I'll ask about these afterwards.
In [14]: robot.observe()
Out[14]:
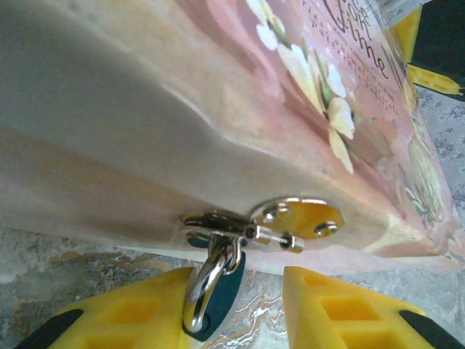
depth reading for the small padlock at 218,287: 78 millimeters
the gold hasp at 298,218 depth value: 66 millimeters
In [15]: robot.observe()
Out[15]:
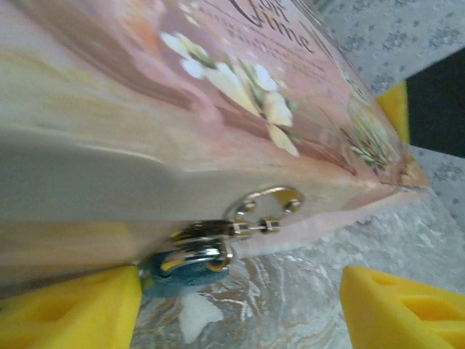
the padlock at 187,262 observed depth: 79 millimeters
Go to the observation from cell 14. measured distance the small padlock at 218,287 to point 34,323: 53 millimeters
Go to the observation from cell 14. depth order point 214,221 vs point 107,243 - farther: point 107,243
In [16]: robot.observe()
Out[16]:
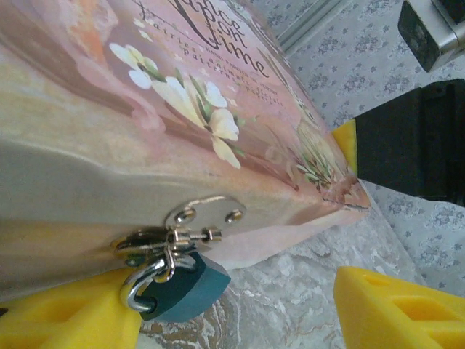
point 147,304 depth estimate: 80 millimeters
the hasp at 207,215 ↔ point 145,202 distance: 19 millimeters
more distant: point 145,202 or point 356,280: point 356,280
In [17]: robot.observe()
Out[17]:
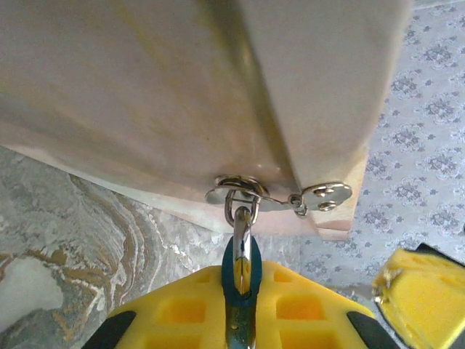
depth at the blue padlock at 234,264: 78 millimeters
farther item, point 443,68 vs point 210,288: point 443,68
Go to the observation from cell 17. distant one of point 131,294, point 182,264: point 182,264
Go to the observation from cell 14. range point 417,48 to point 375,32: 53 millimeters
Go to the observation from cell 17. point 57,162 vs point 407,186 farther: point 407,186
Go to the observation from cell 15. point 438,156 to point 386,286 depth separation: 490 millimeters
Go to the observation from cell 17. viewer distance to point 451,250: 561 millimeters
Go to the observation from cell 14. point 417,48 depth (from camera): 171 millimeters
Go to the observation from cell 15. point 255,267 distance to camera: 158 millimeters
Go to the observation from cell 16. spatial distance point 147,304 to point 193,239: 24 millimeters
